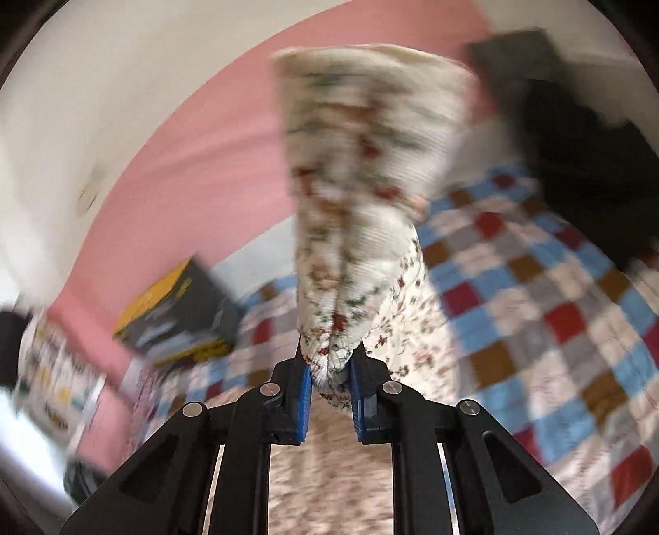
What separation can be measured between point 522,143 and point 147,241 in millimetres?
1205

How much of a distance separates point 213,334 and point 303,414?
25.02 inches

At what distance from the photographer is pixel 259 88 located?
1.593 feet

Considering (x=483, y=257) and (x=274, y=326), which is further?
(x=274, y=326)

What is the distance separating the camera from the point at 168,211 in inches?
25.38

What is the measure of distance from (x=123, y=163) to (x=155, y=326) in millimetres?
523

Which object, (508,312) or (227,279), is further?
(227,279)

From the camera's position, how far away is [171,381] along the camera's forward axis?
67.4 cm

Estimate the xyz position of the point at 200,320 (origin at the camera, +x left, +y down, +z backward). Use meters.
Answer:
(0.330, 0.115, -0.596)

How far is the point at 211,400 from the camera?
21.16 inches

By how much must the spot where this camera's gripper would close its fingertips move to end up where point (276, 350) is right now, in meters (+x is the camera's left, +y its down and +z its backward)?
(0.120, 0.135, -0.438)

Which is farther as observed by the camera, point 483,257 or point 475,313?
point 483,257

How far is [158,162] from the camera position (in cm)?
56.2

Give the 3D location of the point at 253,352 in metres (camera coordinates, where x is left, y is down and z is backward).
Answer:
(0.187, 0.191, -0.603)

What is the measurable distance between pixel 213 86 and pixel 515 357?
0.85m

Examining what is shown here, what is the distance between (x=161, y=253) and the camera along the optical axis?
2.356 ft

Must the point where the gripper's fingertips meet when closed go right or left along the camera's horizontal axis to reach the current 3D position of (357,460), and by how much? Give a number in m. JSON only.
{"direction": "right", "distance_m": 0.038}

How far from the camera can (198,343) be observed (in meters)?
0.65

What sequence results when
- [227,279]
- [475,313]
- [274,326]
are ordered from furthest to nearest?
[227,279] → [274,326] → [475,313]

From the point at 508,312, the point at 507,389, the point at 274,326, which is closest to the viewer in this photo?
the point at 507,389

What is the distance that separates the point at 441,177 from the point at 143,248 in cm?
96.7

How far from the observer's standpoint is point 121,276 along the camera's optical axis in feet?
2.50

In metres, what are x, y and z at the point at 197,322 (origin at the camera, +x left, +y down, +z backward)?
(0.338, 0.120, -0.591)

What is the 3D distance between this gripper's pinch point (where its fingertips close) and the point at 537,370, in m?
0.33

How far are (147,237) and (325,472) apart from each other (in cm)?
82.8

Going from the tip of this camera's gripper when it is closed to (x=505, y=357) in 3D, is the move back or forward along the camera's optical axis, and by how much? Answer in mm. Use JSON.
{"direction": "forward", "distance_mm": 164}

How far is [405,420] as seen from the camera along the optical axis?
61 millimetres
